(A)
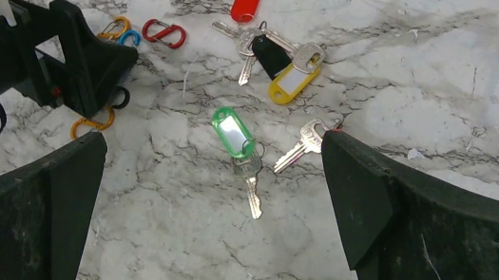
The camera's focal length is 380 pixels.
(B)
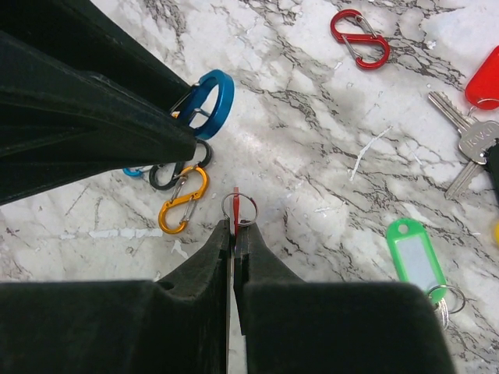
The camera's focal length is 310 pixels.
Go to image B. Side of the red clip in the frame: right.
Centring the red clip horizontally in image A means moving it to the right.
